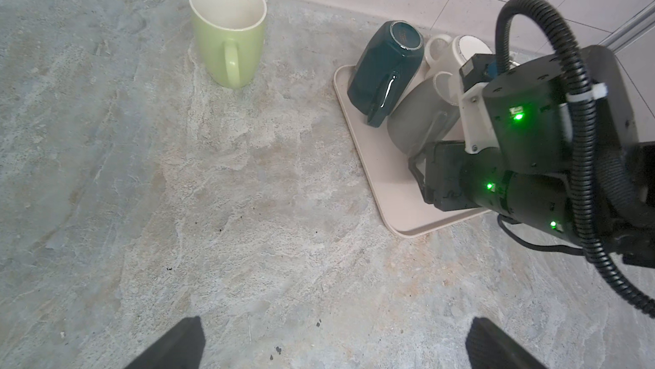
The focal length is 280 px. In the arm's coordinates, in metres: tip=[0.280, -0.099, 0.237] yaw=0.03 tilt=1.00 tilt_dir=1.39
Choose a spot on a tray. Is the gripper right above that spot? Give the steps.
Tray: at (382, 185)
Going straight down, the gripper lands at: (270, 328)
Offset right in the image ≈ 0.135 m
Offset up in the image ≈ 0.164 m
Image right, in the arm's axes = (cos(yaw), sin(yaw)) = (cos(0.03), sin(0.03)) = (1.000, 0.030)
Image up, in the arm's axes = (-sin(yaw), cos(yaw)) = (-0.030, 1.000)
Move = offset right × image right + offset up × image up = 0.135 × (1.000, 0.030) + 0.164 × (-0.030, 1.000) = (0.130, 0.168) m
New position = tip + move = (0.280, -0.099) + (0.130, 0.168) = (0.410, 0.069) m
Length of the move = √(0.130² + 0.168²) = 0.212 m
Lined up (within 0.02 m)? 0.212 ≥ 0.02, so no
